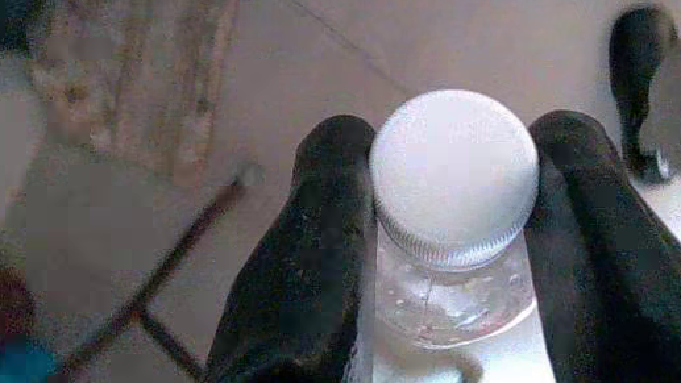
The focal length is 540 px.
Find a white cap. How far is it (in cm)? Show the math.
Pixel: (453, 158)
Edge pixels: (454, 91), (454, 269)
Apparent size = 269 − 91 = 178 px
Actual size ≈ 2.9 cm
Distance = focal length × actual size ÷ apparent size = 540 × 2.9 ÷ 178 = 8.8 cm
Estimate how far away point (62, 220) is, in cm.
88.8
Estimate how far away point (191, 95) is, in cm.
75.8
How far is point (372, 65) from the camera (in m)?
0.68
